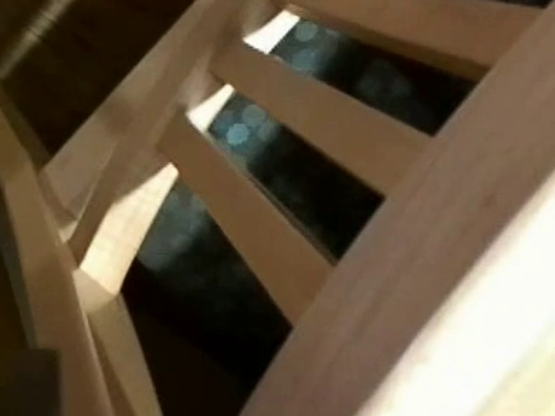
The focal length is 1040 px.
I need the depth offset of the point at x=219, y=246 relative to the top rail at x=403, y=257, please. Roughly 0.407 m.
So how far away from us is the point at x=200, y=176 in this picture? Roughly 0.443 m.
Could you figure out which of the point at x=97, y=100 and the point at x=315, y=98 is farther away? The point at x=97, y=100.
how far behind the point at x=142, y=68, depth-wise, is the point at x=159, y=2? Roughly 0.431 m.
